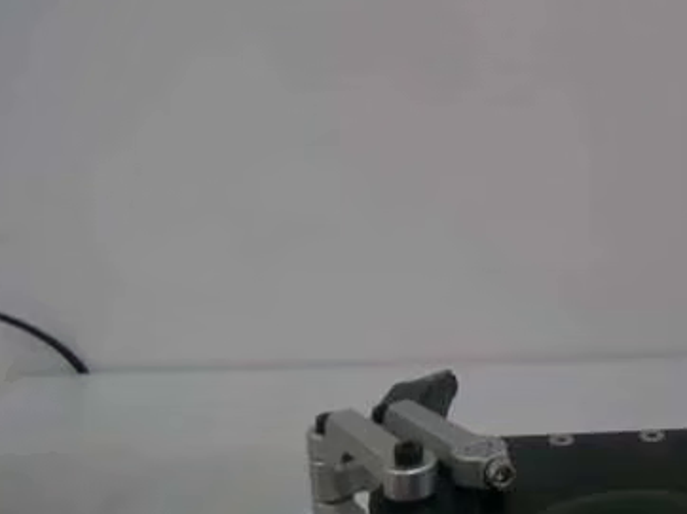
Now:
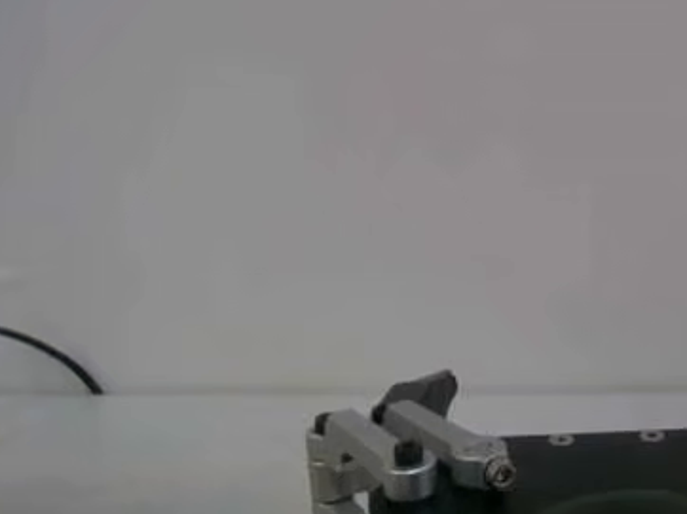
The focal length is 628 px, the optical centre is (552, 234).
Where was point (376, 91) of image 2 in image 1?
[356, 64]
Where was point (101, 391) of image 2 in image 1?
[85, 370]
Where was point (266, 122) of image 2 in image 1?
[246, 96]
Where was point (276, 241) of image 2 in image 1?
[259, 216]
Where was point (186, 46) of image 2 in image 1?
[163, 20]
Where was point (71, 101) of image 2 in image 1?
[46, 78]
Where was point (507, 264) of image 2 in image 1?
[491, 233]
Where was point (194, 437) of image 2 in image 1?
[183, 409]
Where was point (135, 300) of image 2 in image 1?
[118, 278]
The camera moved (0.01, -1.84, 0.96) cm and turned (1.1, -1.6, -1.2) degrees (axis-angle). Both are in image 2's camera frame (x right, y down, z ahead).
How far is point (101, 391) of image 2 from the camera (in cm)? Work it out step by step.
Match in image 1: (85, 370)
Lens distortion: small
With the camera's turn undone = (85, 370) rotated by (-1.1, 1.6, 1.2) degrees = (107, 370)
Parallax in y = 370 - 391 = -21 px
Pixels from centre = 370 - 234 = 136 px
Depth = (focal length * move down - pixels from centre * move ahead) / parallax = (628 * (-1.84) - 136 * 0.96) / (-21) = (-1155.52 - 130.56) / (-21) = -1286.08 / (-21) = 61.2 cm
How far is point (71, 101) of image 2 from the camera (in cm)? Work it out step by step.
Match in image 1: (46, 78)
Lens distortion: too large to triangulate
Depth: about 55.3 cm
